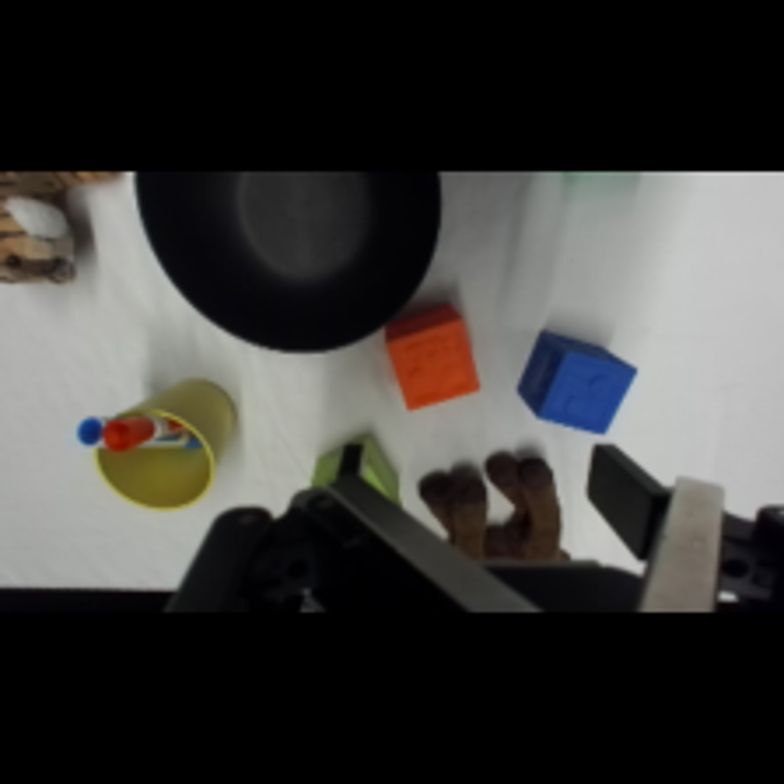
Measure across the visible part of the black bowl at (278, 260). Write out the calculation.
Actual span ≈ 16.4 cm
Edge pixels: (162, 262), (428, 262)
Span in pixels = 428 − 162 = 266 px
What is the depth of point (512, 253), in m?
0.321
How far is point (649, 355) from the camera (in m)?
0.356
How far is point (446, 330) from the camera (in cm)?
29.5
